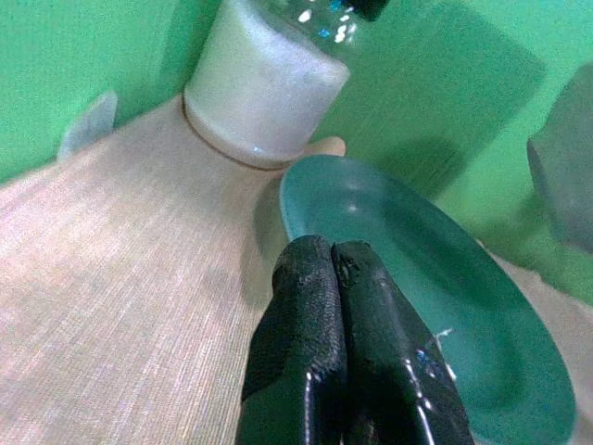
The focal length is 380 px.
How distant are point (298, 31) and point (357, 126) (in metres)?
0.15

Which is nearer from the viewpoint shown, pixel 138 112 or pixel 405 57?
pixel 138 112

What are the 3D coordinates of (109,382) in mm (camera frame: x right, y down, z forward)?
(-71, 60, 139)

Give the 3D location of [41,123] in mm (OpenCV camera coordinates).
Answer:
(-116, -44, 168)

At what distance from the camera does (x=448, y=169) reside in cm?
40.9

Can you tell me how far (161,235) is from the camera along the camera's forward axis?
19.7 centimetres

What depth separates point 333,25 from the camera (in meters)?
0.25

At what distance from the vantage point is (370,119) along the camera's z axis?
0.38 metres

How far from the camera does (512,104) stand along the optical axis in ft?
1.22

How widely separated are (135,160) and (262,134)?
0.09 m

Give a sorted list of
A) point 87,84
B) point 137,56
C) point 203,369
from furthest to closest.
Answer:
point 137,56 > point 87,84 > point 203,369

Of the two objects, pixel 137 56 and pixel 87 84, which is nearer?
pixel 87 84

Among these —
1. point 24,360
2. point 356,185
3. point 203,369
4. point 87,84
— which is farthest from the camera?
point 356,185

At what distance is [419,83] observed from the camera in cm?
35.9

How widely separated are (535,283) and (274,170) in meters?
0.37

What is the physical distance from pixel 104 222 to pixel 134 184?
0.04m

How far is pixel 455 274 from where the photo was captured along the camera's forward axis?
32.3cm

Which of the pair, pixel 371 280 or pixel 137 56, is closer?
pixel 371 280

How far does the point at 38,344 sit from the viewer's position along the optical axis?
136mm

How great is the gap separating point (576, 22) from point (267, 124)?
29.3 centimetres

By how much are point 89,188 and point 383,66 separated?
0.27 meters

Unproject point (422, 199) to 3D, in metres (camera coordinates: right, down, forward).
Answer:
(0.117, -0.021, 0.359)

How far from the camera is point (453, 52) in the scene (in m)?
0.34
